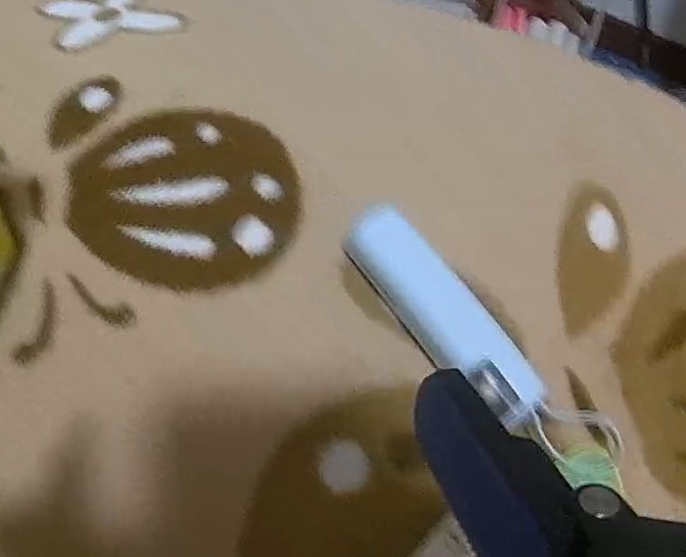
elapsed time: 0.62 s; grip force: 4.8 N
Which is the more faraway one, the blanket located at [373, 101] or pixel [199, 232]?
The blanket located at [373, 101].
Where along the depth axis is pixel [202, 96], counting from the camera, in metres?
0.325 metres.
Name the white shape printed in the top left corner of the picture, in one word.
Flower
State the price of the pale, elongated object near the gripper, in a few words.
Can't tell from the photo.
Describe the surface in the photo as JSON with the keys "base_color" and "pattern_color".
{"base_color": "tan", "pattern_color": "brown and white"}
dist pixel [650, 341] to the blanket located at [373, 101], in metres?
0.206 metres.
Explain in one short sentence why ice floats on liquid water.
Ice is less dense than liquid water.
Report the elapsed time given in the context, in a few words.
0.62 s
